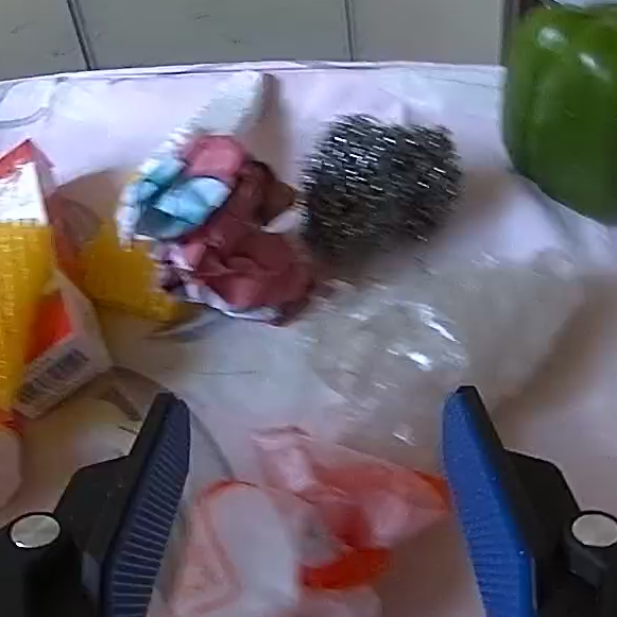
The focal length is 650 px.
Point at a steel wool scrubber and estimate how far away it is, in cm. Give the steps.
Pixel: (377, 182)
Endpoints: (380, 119), (380, 258)
Span in the image = 258 - 119 = 139 px
Real span ≈ 5.5 cm
Distance from the camera = focal length * real span / span in the image = 650 * 5.5 / 139 = 25.7 cm
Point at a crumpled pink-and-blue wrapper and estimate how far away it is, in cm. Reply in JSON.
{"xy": [218, 229], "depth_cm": 20.5}
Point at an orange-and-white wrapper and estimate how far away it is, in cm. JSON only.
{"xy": [303, 543], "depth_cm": 13.7}
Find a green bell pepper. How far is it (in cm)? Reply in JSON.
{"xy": [600, 107], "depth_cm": 22.0}
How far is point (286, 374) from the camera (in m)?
0.223
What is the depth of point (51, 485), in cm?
19.6
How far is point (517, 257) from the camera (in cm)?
24.9
